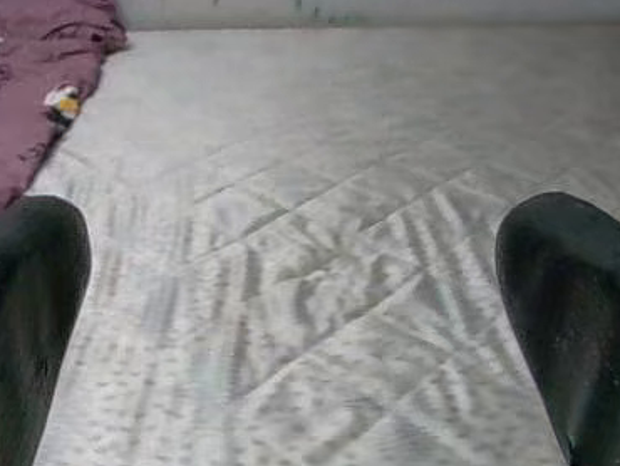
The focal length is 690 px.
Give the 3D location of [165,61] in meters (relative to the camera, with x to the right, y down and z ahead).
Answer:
(-0.276, -0.326, 1.272)

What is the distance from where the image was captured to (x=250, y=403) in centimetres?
57.7

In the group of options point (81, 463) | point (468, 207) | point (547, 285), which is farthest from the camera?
point (468, 207)

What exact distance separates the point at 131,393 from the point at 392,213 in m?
0.39

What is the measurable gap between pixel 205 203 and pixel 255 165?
0.12 m

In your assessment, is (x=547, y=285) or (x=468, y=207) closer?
(x=547, y=285)

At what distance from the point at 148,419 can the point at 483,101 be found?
799mm

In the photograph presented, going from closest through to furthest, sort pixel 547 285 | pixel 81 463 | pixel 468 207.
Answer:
pixel 547 285
pixel 81 463
pixel 468 207

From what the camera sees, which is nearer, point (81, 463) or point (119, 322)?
point (81, 463)

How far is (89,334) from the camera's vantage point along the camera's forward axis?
637 mm

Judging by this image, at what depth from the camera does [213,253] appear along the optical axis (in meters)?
0.75

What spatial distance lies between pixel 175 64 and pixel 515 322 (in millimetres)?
1240

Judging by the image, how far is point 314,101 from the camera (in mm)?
1124

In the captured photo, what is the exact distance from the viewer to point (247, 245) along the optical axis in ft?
2.52

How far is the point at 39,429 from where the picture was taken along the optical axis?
0.285ft

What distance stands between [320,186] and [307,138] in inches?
5.73

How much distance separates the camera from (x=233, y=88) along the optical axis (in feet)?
3.84

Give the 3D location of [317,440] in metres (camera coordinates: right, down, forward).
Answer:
(0.005, 0.161, 0.548)

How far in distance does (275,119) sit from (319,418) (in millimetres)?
589

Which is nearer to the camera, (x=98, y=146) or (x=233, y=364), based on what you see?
(x=233, y=364)

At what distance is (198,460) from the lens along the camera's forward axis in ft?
1.73

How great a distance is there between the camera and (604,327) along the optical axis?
0.259ft

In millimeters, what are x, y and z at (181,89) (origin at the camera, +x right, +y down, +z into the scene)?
(-221, -246, 1159)
